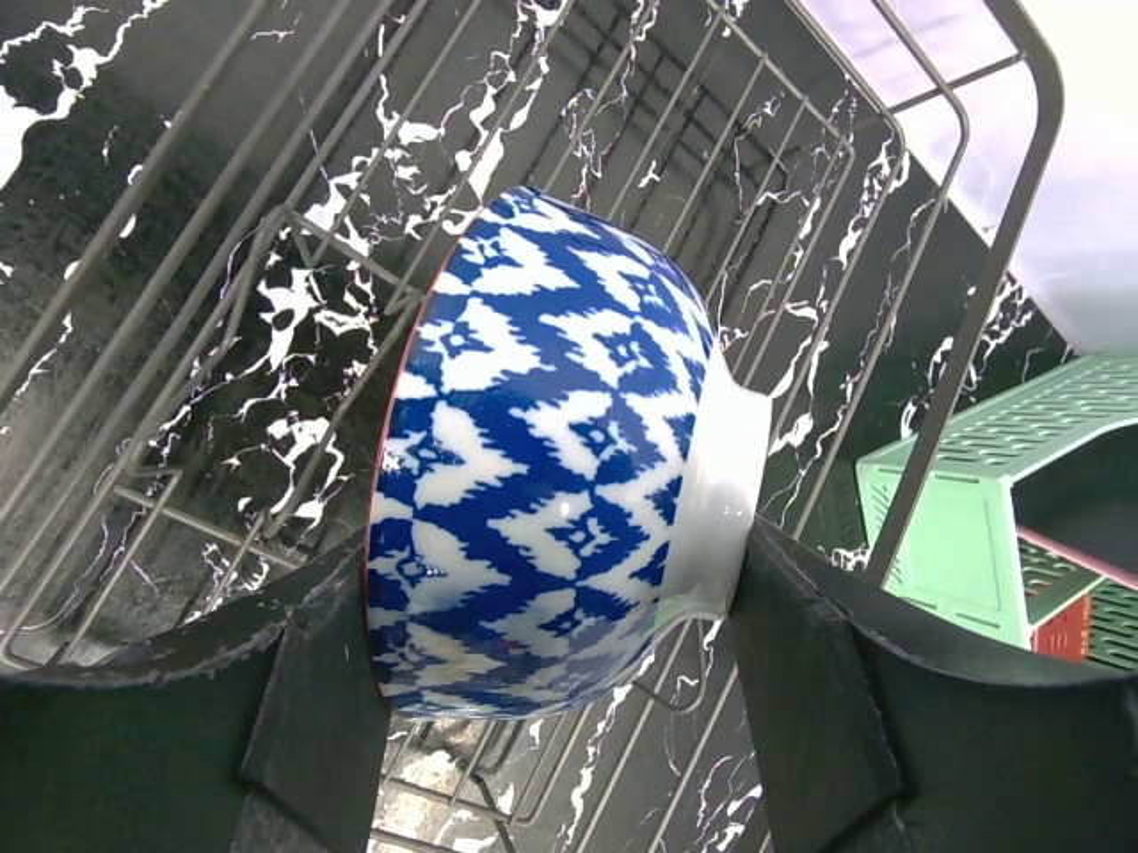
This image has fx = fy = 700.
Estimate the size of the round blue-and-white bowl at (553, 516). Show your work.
True span ~ 9.3 cm
Edge pixels: (523, 716), (615, 227)
Span in the image = sqrt((615 - 523)**2 + (716 - 227)**2) = 498 px
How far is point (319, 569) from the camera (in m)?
0.105
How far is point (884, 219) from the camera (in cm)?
40.6
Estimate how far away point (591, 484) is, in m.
0.106
